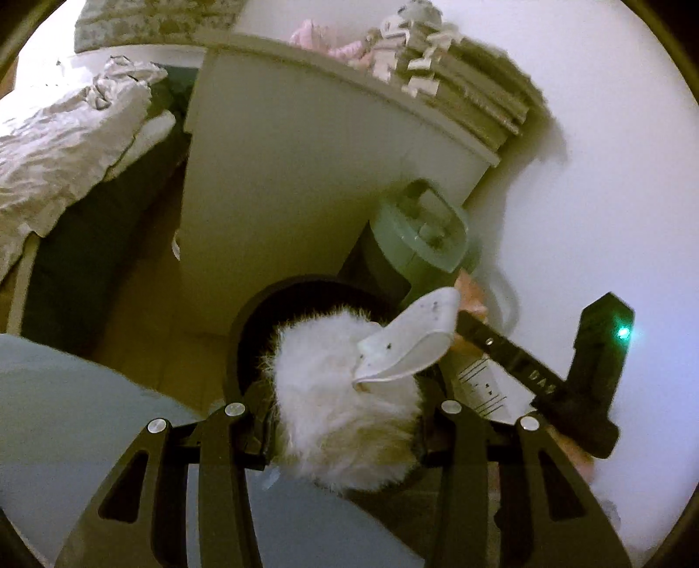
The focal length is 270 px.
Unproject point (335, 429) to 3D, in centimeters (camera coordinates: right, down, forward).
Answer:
(-0.3, 4.3, 7.6)

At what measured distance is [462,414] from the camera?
7.3cm

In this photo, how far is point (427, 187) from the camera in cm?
43.8

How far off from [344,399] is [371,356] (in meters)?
0.017

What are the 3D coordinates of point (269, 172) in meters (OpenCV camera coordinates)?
(-0.129, -0.205, 0.423)

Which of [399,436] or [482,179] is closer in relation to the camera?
[399,436]

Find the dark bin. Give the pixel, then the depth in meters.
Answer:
(251, 326), 0.277 meters

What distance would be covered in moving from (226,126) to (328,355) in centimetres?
42.0

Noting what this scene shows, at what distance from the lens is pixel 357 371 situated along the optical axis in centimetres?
8.6

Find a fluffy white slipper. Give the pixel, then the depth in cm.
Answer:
[345,415], 7.8 cm

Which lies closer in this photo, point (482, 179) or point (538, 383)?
point (538, 383)

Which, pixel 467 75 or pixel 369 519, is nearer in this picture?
pixel 369 519

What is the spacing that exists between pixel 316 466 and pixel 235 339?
0.641ft

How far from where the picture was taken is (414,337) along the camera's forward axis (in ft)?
0.240

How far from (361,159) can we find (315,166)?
83 millimetres

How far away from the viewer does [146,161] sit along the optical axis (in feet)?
2.019

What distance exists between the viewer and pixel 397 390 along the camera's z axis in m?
0.086

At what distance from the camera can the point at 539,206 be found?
0.406 metres

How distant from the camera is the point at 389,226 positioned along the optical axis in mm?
400
